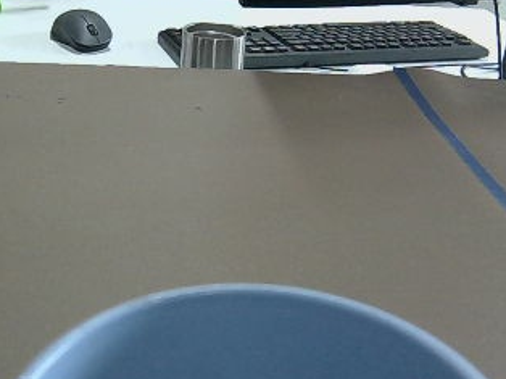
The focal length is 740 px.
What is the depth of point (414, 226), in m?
0.408
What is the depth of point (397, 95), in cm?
59.3
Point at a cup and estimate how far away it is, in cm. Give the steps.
Position in the image: (211, 45)
Opposite edges: (180, 44), (243, 47)
Apparent size = sqrt((243 - 180)**2 + (47 - 44)**2) = 63 px
Real size ~ 5.6 cm
Distance = focal length * real size / apparent size = 740 * 5.6 / 63 = 65.8 cm
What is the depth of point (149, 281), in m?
0.348
